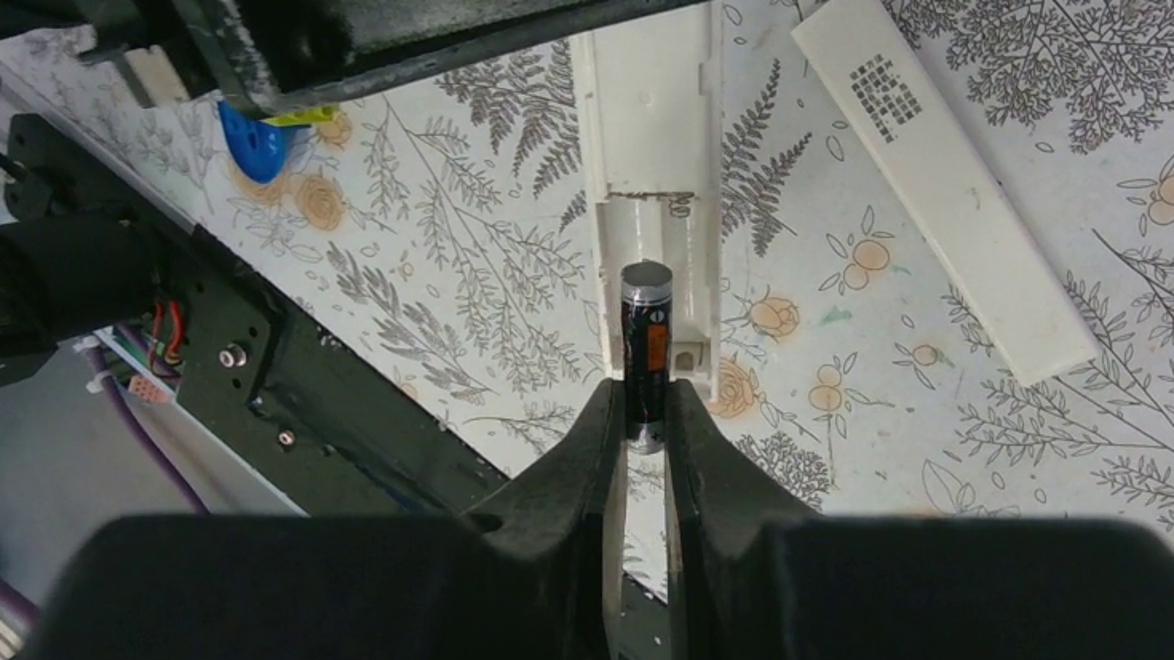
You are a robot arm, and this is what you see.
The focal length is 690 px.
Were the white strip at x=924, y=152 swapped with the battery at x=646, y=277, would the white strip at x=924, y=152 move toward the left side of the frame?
Yes.

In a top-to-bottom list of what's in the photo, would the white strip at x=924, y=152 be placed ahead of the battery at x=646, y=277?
Yes.

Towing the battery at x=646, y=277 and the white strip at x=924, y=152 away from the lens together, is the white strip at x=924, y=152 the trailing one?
No.

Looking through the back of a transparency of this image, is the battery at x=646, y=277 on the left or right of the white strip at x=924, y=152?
Right.

